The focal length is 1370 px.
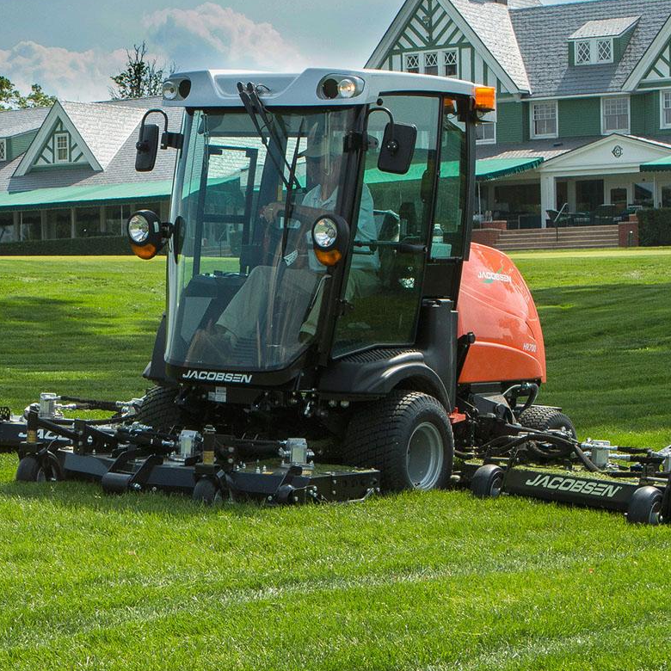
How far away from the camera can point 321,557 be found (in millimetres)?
6840

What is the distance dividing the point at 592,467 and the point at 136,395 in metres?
7.04

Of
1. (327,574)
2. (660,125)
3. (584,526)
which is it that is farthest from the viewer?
(660,125)

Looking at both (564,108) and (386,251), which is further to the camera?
(564,108)

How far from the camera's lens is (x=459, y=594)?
6.13 metres

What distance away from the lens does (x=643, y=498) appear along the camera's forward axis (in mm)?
7831

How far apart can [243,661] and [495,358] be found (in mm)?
5292

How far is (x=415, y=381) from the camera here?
29.6 feet

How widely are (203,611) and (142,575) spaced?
664 millimetres

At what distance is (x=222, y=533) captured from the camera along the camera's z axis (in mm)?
7239

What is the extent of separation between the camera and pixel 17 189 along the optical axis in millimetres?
57968

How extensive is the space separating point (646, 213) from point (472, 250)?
3341cm

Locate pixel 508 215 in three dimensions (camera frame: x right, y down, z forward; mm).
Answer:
(6484, -4489, 51206)

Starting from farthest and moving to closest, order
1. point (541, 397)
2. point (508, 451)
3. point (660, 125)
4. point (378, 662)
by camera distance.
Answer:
point (660, 125) > point (541, 397) > point (508, 451) > point (378, 662)

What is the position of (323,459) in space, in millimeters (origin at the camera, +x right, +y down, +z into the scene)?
(-81, 813, 8986)

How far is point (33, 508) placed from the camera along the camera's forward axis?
7859 millimetres

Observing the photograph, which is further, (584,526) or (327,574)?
(584,526)

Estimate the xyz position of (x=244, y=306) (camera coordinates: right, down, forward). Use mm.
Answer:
(-557, -177, 8439)

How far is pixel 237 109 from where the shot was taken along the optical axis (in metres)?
8.63

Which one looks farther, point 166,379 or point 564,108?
point 564,108

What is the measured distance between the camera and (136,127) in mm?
58238

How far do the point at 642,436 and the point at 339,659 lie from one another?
22.1 feet

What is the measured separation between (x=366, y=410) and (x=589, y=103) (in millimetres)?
44178
